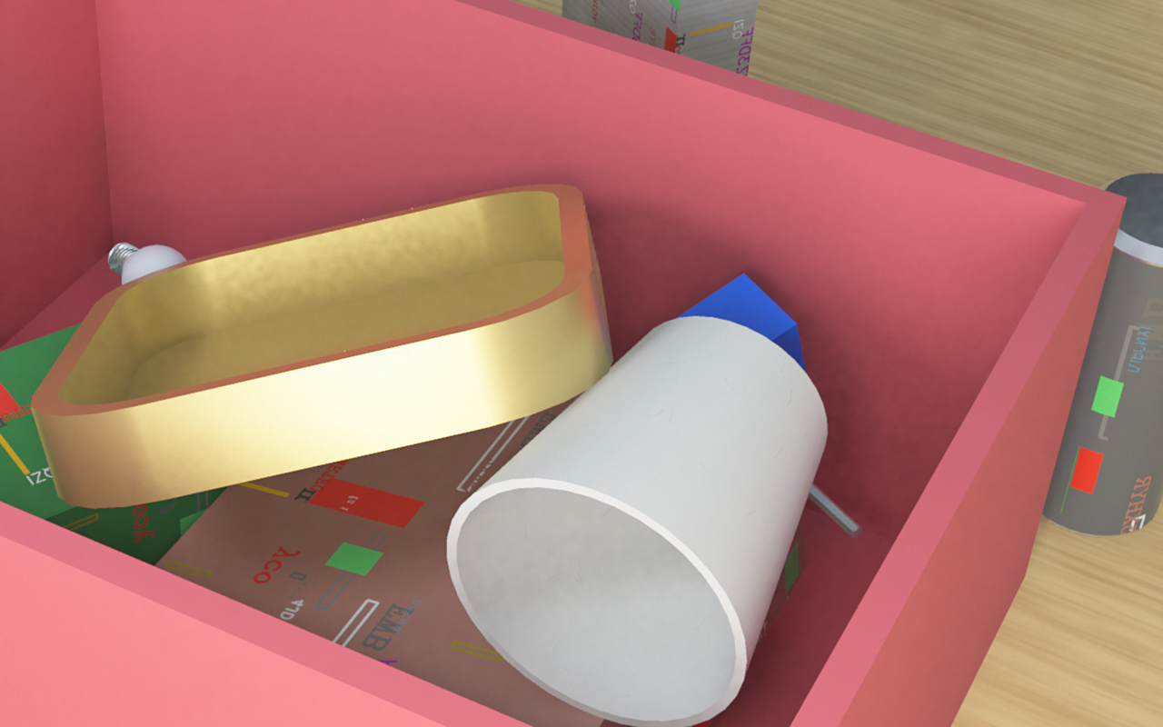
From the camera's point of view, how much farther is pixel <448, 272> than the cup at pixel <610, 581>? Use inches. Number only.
4.7
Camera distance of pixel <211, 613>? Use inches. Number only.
22.6
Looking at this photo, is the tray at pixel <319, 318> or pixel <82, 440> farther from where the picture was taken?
tray at pixel <319, 318>
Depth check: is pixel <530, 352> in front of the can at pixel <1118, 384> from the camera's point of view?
Yep.
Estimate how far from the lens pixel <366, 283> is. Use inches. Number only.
31.6
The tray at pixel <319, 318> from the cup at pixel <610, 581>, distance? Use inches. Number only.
6.5
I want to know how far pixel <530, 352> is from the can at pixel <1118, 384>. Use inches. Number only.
10.6
